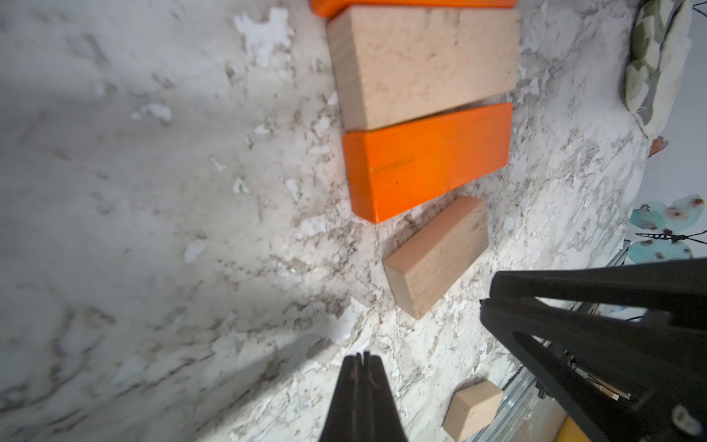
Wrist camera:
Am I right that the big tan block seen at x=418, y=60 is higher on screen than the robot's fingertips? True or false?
True.
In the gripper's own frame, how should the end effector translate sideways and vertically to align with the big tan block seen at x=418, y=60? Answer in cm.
Shift 2.0 cm to the right and 9.6 cm up.
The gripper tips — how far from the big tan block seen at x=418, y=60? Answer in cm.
I'd put it at 10.3 cm.
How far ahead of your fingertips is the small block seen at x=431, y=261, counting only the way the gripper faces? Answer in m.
Roughly 0.028 m.
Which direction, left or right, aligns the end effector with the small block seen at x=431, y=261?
For the small block seen at x=431, y=261, it's right.
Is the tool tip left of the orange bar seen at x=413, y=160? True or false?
true
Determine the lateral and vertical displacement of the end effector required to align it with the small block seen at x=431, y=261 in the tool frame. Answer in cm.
To center the small block seen at x=431, y=261 on the tool axis, the gripper moves 3.3 cm to the right and 2.6 cm up.
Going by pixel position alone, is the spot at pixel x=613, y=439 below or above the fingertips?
In the picture, the spot at pixel x=613, y=439 is below the fingertips.
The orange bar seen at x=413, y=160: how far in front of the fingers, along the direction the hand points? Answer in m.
Still 0.027 m.
